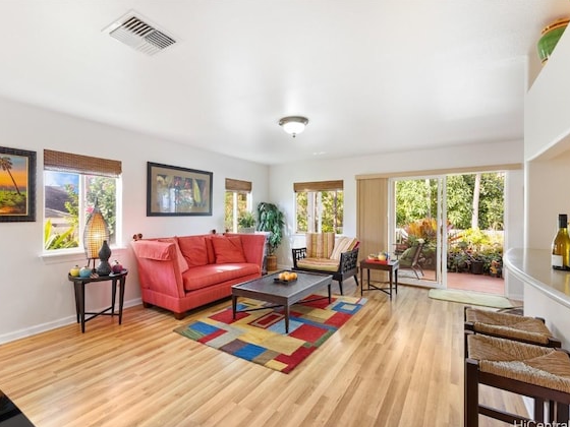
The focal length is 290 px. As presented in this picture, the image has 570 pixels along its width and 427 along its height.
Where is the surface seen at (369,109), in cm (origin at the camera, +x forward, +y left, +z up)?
(318, -90, 112)

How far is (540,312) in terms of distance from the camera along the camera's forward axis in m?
1.80

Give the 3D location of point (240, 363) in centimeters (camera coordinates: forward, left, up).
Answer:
(247, 38, -128)

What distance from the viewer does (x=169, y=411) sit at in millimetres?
1874

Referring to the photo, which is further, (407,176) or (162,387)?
(407,176)

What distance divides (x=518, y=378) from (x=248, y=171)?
565 centimetres

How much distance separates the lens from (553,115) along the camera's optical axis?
1.32m

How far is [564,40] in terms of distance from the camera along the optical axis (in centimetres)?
117

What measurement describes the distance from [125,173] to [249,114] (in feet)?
6.43

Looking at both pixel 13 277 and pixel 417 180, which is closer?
pixel 13 277

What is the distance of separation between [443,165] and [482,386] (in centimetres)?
370

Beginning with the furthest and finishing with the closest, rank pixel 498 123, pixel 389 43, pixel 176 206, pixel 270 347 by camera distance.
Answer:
pixel 176 206
pixel 498 123
pixel 270 347
pixel 389 43

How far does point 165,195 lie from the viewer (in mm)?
4406

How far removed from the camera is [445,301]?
14.4 feet

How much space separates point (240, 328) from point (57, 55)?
9.45 feet

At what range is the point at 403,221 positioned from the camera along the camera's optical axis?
5528 mm

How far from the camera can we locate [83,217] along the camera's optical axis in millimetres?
3536

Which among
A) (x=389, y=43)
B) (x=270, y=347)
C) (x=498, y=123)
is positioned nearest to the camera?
(x=389, y=43)

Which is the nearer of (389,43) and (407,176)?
(389,43)

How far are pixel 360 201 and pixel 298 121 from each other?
283 centimetres

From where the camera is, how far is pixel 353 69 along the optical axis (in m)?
2.30

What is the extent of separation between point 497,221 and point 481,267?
107 centimetres

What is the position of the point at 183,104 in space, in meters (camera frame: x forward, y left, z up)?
(2.97, 1.05, 1.13)
